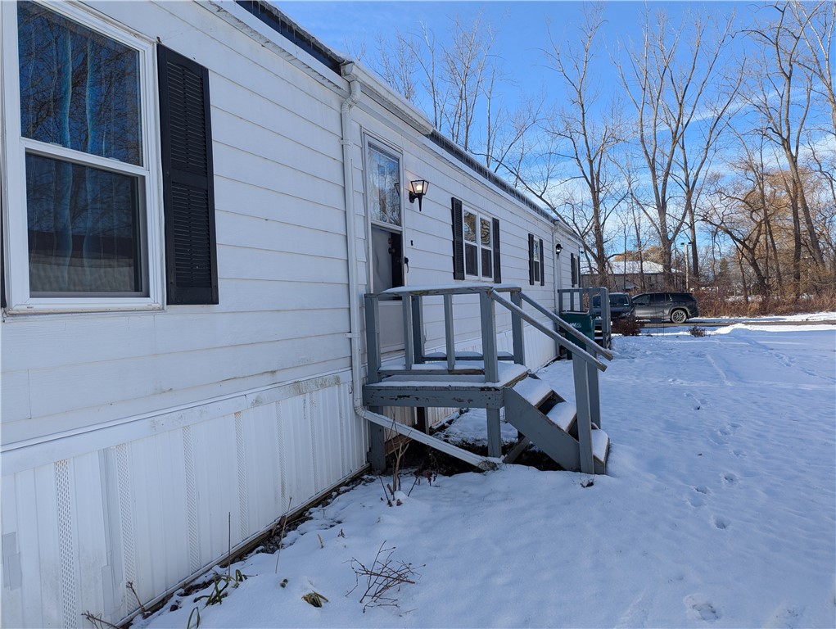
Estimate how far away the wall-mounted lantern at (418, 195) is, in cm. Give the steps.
Endpoints: (427, 181), (419, 210)
Actual size ~ 32.2 cm
Size in pixels = sqrt((427 - 419)**2 + (210 - 181)**2) = 30 px
Focal length ~ 580 px
Distance from the camera = focal length * actual size / size in pixels = 580 * 32.2 / 30 = 622.5 cm
